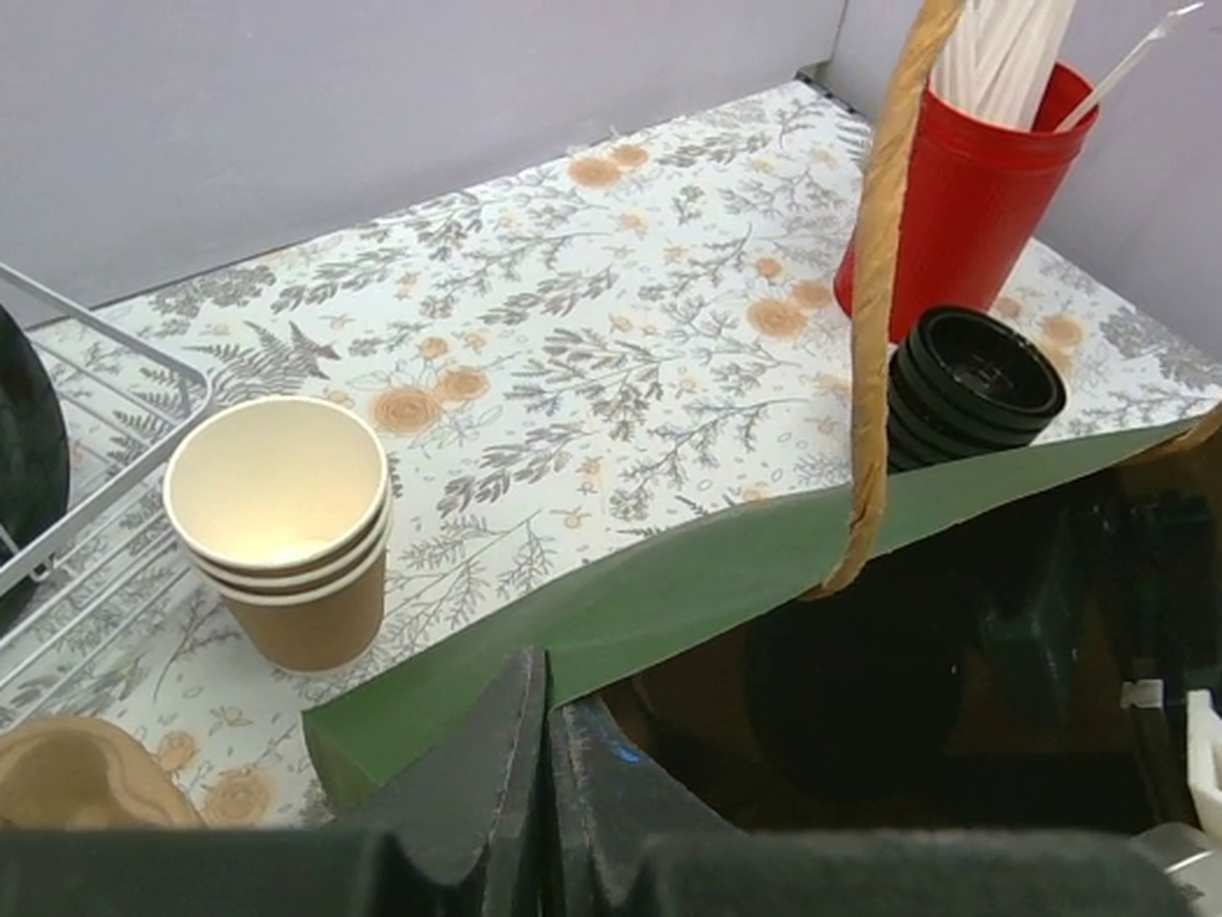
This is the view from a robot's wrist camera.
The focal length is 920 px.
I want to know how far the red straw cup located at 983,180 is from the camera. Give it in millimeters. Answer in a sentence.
The camera sees the red straw cup located at 983,180 at a depth of 514 mm.
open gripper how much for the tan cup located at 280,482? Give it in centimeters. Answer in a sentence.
A gripper closing on the tan cup located at 280,482 needs an opening of about 8.8 cm.
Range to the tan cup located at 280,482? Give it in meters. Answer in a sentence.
The camera sees the tan cup located at 280,482 at a depth of 0.392 m.
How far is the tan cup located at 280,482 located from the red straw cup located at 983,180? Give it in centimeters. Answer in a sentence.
The segment joining the tan cup located at 280,482 and the red straw cup located at 983,180 has a length of 42.3 cm.
